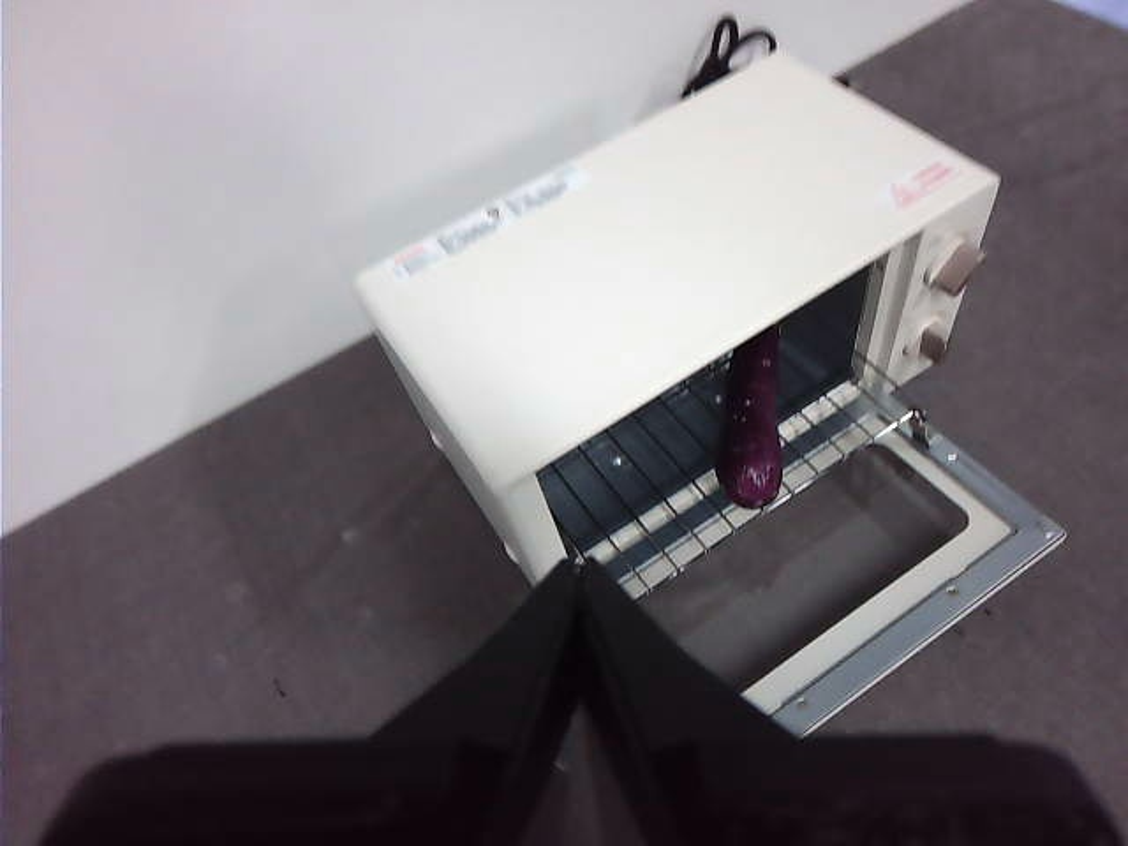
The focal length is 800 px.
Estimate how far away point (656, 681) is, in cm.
8.9
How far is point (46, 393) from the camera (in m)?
0.657
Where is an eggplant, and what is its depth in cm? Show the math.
Pixel: (749, 459)
Opposite edges: (725, 416), (776, 416)
Span in the image = 776 - 725 = 51 px
True span ≈ 3.3 cm
Distance from the camera = focal length × true span / span in the image = 800 × 3.3 / 51 = 51.8 cm
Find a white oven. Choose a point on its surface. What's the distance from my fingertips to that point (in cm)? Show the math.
Where the fingertips would meet: at (583, 616), depth ≈ 12.3 cm
White oven: at (561, 326), depth ≈ 46.2 cm
Forward = object depth - fingertip depth = 46.2 - 12.3 = 33.9 cm
Right of the fingertips ≈ -1.0 cm
Down from the fingertips ≈ -8.6 cm
Distance = √(forward² + right² + down²) = √(33.9² + (-1.0)² + (-8.6)²) = 35.0 cm
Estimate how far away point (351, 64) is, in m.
0.610
